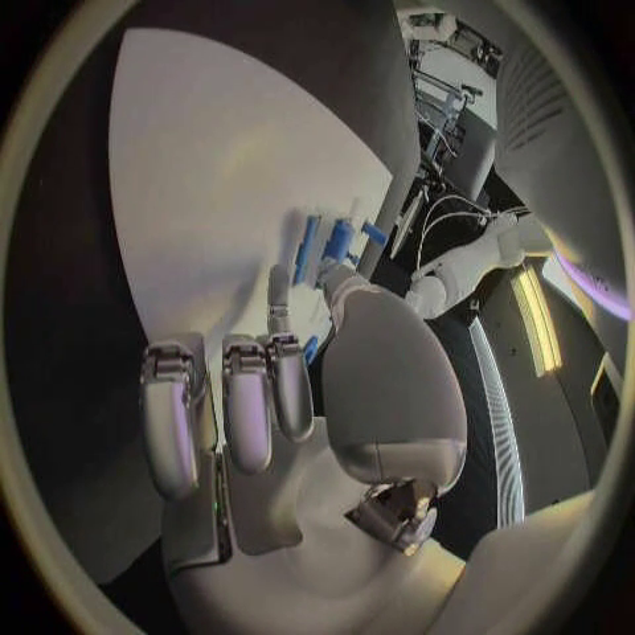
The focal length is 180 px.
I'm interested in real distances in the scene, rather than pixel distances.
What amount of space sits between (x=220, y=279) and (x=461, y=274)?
0.479 m

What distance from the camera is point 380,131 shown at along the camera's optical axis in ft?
0.553

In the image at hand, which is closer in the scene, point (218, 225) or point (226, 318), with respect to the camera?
point (218, 225)

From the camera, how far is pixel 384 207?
1.136 ft

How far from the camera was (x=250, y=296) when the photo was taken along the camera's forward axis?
133 mm

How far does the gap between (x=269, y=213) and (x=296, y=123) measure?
4.9 centimetres

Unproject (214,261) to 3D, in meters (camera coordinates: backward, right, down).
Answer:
(-0.089, -0.055, -0.025)

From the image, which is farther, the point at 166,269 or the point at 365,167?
the point at 365,167

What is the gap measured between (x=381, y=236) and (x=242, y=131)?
239 mm

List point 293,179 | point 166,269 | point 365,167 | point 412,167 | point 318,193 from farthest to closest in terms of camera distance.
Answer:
point 412,167
point 365,167
point 318,193
point 293,179
point 166,269

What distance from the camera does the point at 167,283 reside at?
0.069 metres

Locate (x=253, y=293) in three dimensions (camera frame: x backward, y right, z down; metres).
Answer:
(-0.134, -0.047, -0.015)

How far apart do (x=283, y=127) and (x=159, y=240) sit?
8.0 centimetres

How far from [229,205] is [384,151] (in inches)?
9.49

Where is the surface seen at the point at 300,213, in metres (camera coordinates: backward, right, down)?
(-0.134, -0.010, -0.066)

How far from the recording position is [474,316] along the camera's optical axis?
2.270 m

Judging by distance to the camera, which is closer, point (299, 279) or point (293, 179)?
point (293, 179)

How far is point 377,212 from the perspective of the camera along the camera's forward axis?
1.027 ft

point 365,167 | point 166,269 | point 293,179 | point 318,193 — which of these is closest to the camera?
point 166,269

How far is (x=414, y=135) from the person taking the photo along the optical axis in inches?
11.34

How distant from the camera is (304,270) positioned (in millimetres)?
164

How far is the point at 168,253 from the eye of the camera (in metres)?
0.063

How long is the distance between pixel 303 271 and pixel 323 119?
104 millimetres
